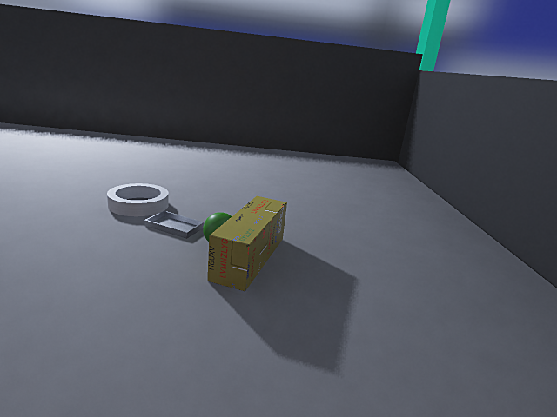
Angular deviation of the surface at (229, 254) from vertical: 0°
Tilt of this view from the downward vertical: 69°
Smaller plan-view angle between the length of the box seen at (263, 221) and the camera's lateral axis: 73°
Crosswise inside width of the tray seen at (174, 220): 0.044 m
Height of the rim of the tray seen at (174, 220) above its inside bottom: 0.009 m
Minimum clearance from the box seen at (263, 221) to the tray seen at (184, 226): 0.077 m
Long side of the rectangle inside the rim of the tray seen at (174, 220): 0.076 m
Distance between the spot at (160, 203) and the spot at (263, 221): 0.233 m
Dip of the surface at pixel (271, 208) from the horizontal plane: 0°
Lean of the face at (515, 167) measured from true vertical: 0°
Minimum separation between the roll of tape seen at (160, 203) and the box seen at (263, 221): 0.169 m
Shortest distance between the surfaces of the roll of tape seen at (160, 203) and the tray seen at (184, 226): 0.016 m
